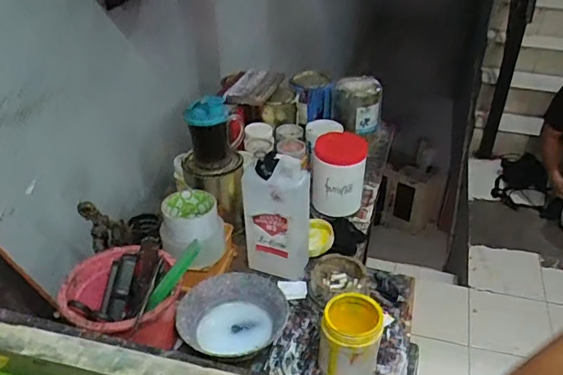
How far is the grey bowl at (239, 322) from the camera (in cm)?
73.3
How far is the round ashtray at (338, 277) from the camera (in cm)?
81.5
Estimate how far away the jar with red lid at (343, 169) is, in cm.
98.7
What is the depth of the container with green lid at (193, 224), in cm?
80.2
